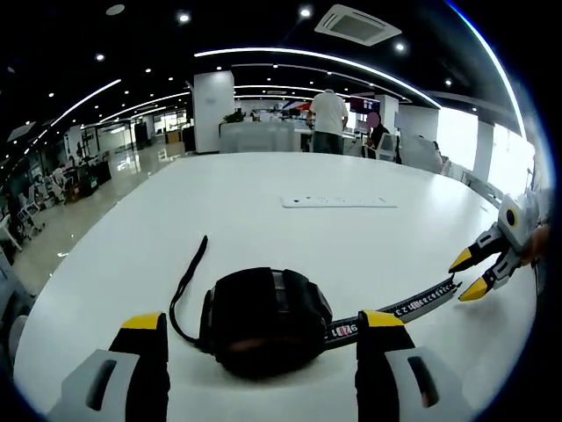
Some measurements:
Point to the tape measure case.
(263, 320)
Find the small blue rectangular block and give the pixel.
Not in frame.
